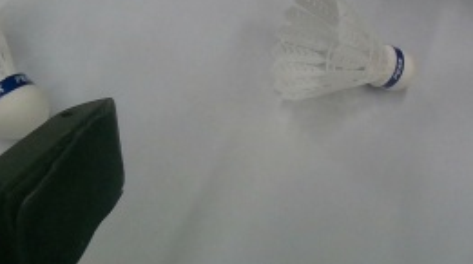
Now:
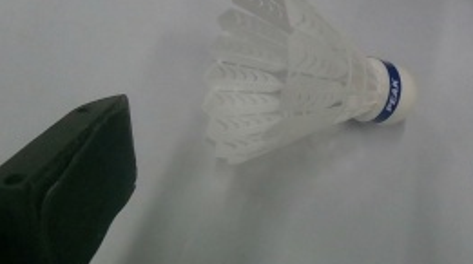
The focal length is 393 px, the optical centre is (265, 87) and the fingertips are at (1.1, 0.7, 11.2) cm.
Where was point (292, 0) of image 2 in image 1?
[340, 1]
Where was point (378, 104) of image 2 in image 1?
[388, 74]
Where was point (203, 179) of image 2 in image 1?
[271, 116]
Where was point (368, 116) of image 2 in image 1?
[380, 82]
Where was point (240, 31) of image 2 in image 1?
[298, 22]
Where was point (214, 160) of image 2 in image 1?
[280, 102]
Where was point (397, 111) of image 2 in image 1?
[401, 80]
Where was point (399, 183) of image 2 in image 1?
[400, 130]
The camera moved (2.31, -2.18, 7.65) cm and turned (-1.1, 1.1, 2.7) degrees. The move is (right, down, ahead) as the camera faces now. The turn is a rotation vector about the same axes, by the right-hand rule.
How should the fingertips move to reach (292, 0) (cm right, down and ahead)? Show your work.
Match in image 1: (340, 1)
Lens distortion: small
Without the rotation = (340, 1) rotated by (1.1, -1.1, -2.7) degrees = (328, -10)
Disparity in x = 328 − 292 = 36 px
Pixels from centre = 328 − 265 = 63 px
Depth = (focal length × move right − pixels from centre × move ahead) / disparity = (393 × 2.31 − 63 × 7.65) / 36 = (907.83 − 481.95) / 36 = 425.88 / 36 = 11.8 cm
Right of the camera = (x − centre x) × depth / focal length = (292 − 265) × 11.8 / 393 = 0.8 cm
Down from the camera = (y − centre y) × depth / focal length = (0 − 87) × 11.8 / 393 = -2.6 cm
Offset = (right, down, depth) − fingertips = (0.8, -2.6, 11.8) − (1.1, 0.7, 11.2) = (-0.3, -3.3, 0.6) cm
Would closing now pinch that exact spot? no
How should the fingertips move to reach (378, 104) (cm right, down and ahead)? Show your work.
Match in image 1: (388, 74)
Lens distortion: small
Without the rotation = (388, 74) rotated by (1.1, -1.1, -2.7) degrees = (379, 61)
Disparity in y = 61 − 104 = -43 px
Pixels from centre = 61 − 87 = -26 px
Depth = (focal length × move down − pixels from centre × move ahead) / disparity = (393 × (-2.18) − (-26) × 7.65) / (-43) = (-856.74 − (-198.9)) / (-43) = -657.84 / (-43) = 15.3 cm
Right of the camera = (x − centre x) × depth / focal length = (378 − 265) × 15.3 / 393 = 4.4 cm
Down from the camera = (y − centre y) × depth / focal length = (104 − 87) × 15.3 / 393 = 0.7 cm
Offset = (right, down, depth) − fingertips = (4.4, 0.7, 15.3) − (1.1, 0.7, 11.2) = (3.3, 0.0, 4.1) cm
Would closing now pinch that exact spot? no
